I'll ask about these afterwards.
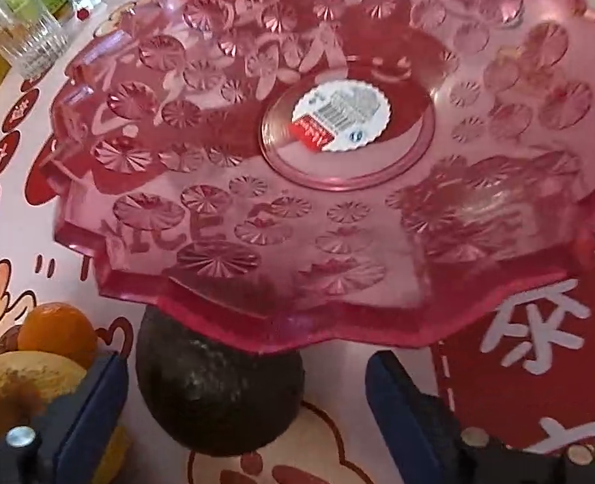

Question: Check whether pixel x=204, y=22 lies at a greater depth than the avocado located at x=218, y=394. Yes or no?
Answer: Yes.

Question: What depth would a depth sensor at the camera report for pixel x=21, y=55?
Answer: 337mm.

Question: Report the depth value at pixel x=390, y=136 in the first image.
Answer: 196mm.

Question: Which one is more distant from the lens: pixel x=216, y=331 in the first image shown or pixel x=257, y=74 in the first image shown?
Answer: Pixel x=257, y=74 in the first image shown.

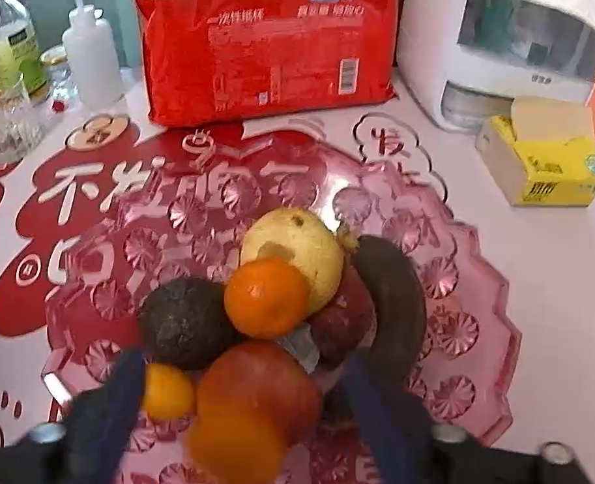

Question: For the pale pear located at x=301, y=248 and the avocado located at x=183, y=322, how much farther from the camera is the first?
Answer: 34mm.

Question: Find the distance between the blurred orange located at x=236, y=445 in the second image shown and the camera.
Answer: 162mm.

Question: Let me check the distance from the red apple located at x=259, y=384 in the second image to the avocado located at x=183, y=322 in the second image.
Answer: 55mm.

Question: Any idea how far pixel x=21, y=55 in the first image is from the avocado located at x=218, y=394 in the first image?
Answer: 451mm.

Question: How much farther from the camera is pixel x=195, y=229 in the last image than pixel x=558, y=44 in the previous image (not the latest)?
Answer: 140mm.

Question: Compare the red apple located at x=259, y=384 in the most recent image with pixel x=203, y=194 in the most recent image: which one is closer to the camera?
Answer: The red apple located at x=259, y=384 in the most recent image.

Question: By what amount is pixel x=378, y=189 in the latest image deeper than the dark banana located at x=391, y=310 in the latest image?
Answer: 50mm.

